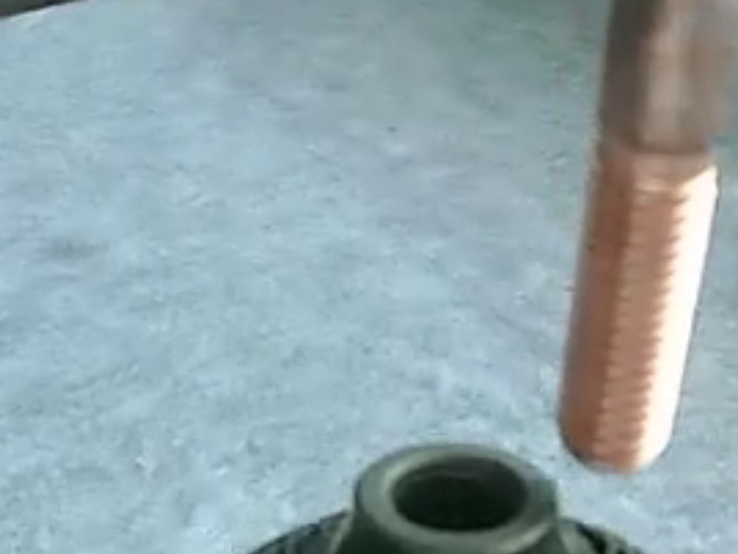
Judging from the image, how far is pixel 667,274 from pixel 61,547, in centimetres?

27.1 cm or so.

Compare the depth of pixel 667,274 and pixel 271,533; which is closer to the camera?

Pixel 667,274, by the look of it.

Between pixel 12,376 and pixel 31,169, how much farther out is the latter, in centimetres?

10.9 cm, approximately.

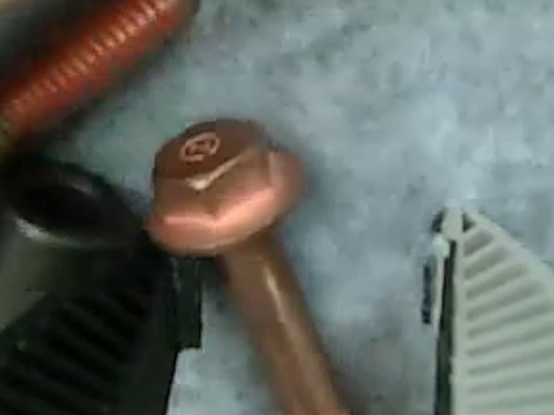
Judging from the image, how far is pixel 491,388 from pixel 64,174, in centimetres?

6.1 cm or so.

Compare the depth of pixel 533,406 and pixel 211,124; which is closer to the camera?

Pixel 533,406, by the look of it.

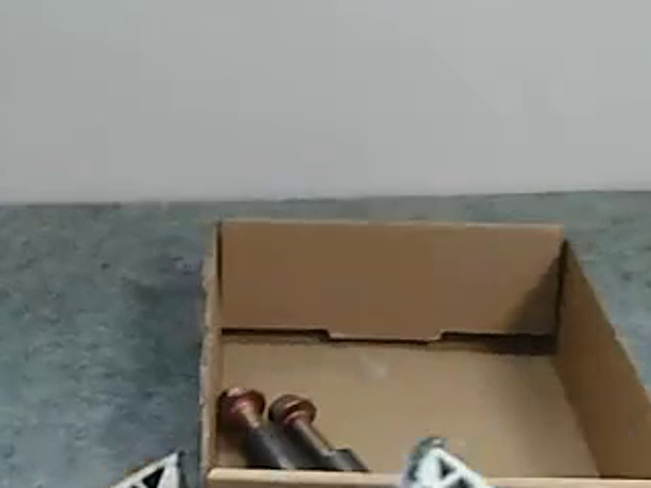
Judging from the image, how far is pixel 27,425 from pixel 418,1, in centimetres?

28.9 cm or so.

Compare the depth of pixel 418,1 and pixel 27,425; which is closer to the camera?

Pixel 27,425, by the look of it.

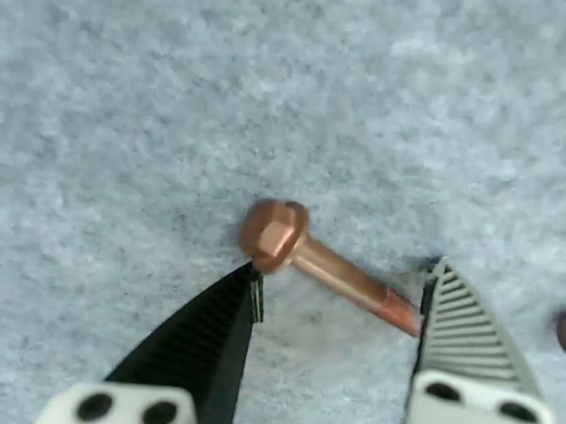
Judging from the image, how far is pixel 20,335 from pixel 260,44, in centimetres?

14.7 cm or so.

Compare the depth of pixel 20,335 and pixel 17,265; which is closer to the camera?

Pixel 17,265, by the look of it.

